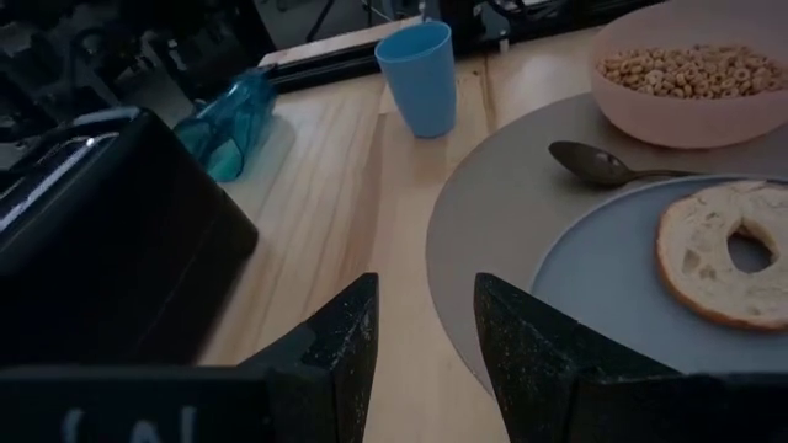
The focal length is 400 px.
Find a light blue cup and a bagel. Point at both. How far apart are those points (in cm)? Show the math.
Light blue cup: pixel (425, 111), depth ≈ 41.2 cm
Bagel: pixel (736, 297), depth ≈ 23.1 cm
Offset in the image plane ≈ 23.3 cm
Depth offset = 41.2 − 23.1 = 18.1 cm
Total distance = √(offset in the image plane² + depth offset²) = √(23.3² + 18.1²) = 29.5 cm
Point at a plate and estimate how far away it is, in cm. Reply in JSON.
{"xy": [597, 282], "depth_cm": 27.2}
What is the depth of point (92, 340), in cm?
25.8
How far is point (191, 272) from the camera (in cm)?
33.2
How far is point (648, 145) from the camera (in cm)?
35.1
